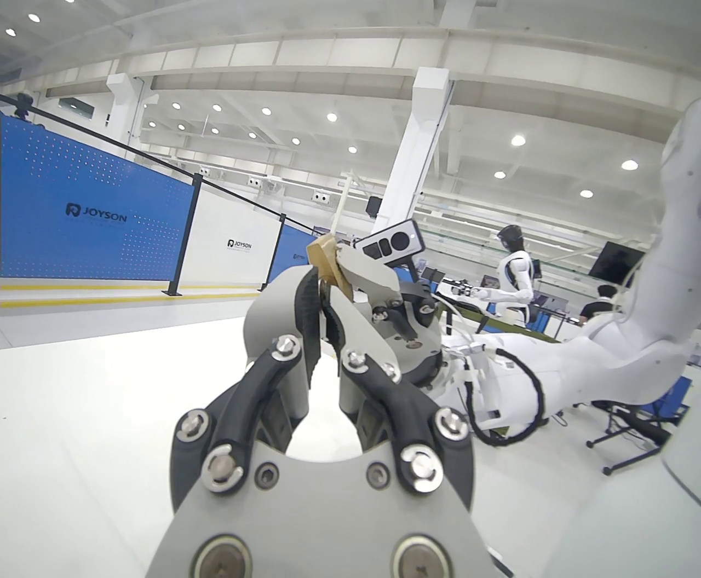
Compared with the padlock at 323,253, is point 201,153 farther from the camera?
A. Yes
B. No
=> A
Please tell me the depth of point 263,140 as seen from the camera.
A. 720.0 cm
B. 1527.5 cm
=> A
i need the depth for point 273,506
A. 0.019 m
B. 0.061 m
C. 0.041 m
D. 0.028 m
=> B
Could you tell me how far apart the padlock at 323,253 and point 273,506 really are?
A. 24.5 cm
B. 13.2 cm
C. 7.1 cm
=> B
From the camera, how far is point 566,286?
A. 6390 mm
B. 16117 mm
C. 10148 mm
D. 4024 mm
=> A
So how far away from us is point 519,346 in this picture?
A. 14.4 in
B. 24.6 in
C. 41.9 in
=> A
